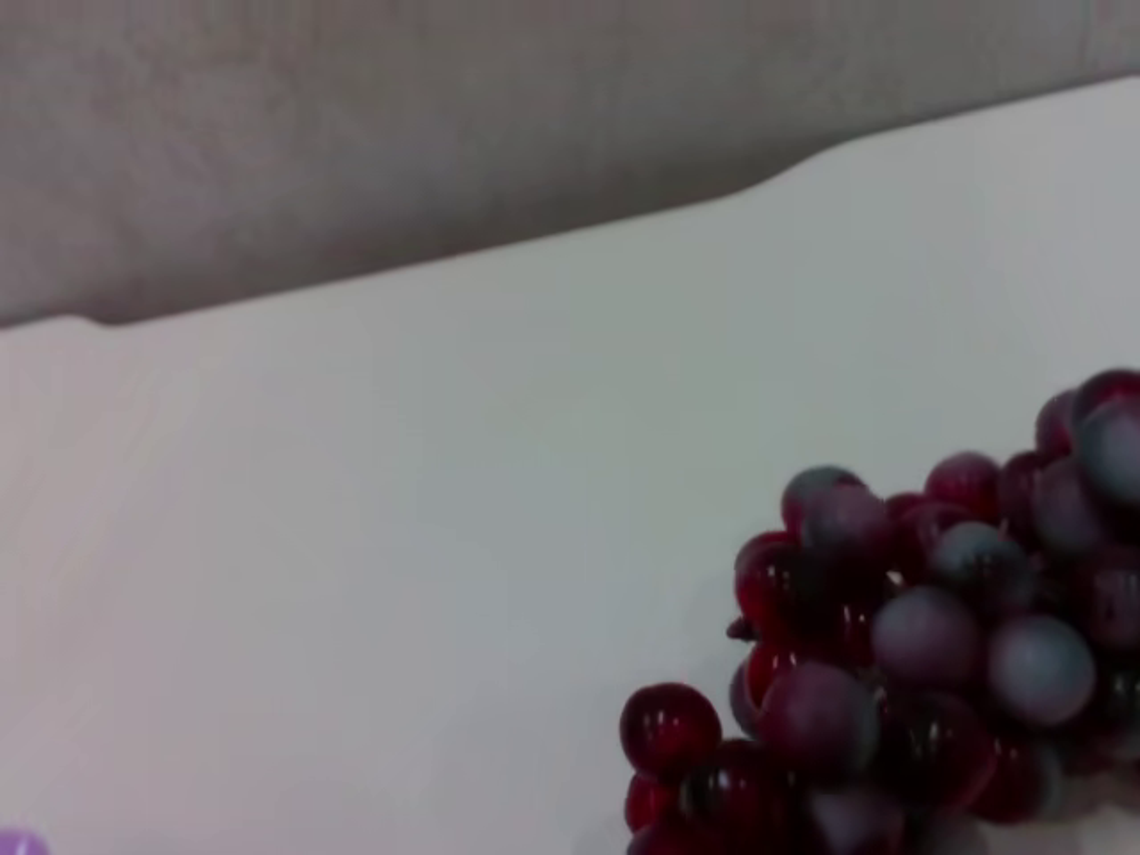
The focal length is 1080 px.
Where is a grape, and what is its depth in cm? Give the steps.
Position in the image: (1042, 668)
Endpoints: (1042, 615), (1042, 725)
Span in pixels = 725 - 615 = 110 px
Real span ≈ 1.9 cm
Depth = focal length × real span / span in pixels = 1080 × 1.9 / 110 = 18.7 cm
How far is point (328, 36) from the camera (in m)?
0.457
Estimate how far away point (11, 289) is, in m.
0.574
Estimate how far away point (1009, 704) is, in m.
0.194
